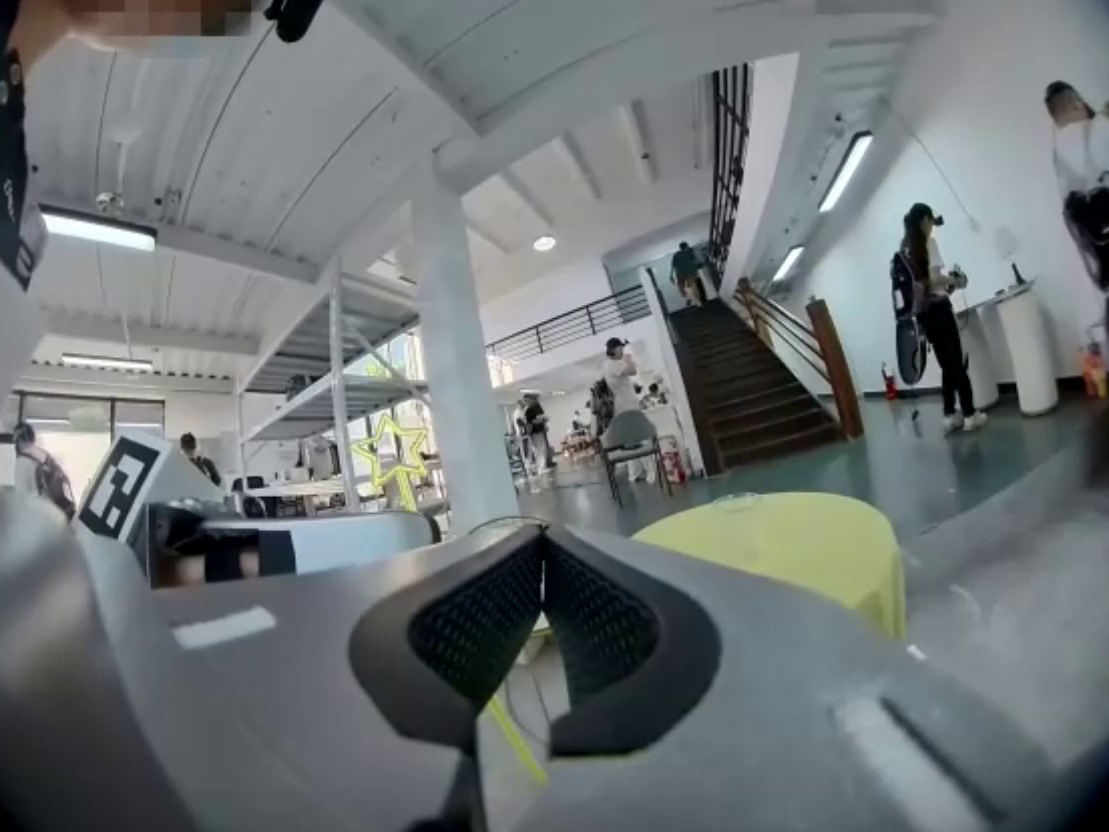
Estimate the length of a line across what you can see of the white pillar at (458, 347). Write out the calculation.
Real span ~ 29.4 cm
Edges: (423, 353), (483, 344)
Apparent span = sqrt((483 - 423)**2 + (353 - 344)**2) = 61 px
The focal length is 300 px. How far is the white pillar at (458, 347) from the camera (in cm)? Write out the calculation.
Depth = focal length * real span / apparent span = 300 * 29.4 / 61 = 144.6 cm
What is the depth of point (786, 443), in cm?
240.5
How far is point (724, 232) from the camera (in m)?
4.404
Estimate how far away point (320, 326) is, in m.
1.390
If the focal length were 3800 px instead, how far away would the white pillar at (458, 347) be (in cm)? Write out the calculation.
Depth = focal length * real span / apparent span = 3800 * 29.4 / 61 = 1831.5 cm
